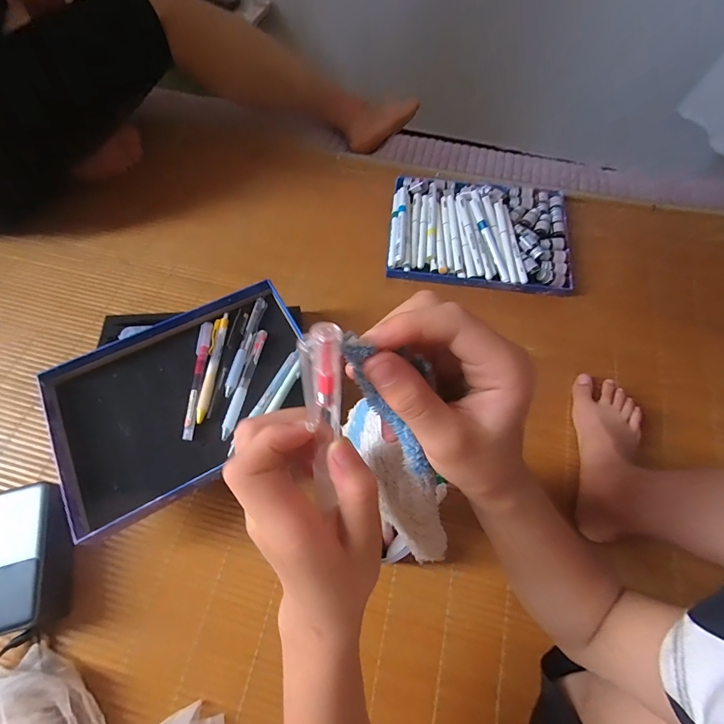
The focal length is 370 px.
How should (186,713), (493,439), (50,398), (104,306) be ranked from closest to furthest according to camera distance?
(493,439)
(186,713)
(50,398)
(104,306)

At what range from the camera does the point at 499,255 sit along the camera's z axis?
0.56 metres

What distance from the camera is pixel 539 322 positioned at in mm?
530

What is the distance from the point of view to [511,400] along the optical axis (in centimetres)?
14.4

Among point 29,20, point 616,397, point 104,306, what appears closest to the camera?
point 616,397

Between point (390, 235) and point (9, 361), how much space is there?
0.55 m

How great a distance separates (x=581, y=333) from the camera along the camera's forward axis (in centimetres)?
53.1

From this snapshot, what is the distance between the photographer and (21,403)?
1.562ft

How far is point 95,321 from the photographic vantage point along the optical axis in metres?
0.52

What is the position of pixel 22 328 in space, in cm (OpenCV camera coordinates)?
(-46.7, -4.5, 51.4)

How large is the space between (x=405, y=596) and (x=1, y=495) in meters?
0.42

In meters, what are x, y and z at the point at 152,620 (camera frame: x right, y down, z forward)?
(-0.212, 0.261, 0.377)

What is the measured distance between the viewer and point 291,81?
0.68 meters

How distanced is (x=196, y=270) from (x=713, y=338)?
2.420 feet

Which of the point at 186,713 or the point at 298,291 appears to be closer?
the point at 186,713

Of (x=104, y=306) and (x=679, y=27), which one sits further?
(x=679, y=27)

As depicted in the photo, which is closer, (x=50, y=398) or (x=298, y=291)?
(x=50, y=398)

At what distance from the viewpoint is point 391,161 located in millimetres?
665

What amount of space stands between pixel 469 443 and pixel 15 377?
60.0 cm

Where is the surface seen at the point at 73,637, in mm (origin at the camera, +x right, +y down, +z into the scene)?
(-285, 272, 369)

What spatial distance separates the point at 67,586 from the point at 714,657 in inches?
20.60

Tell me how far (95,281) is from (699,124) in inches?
47.14

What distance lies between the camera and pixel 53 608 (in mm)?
376
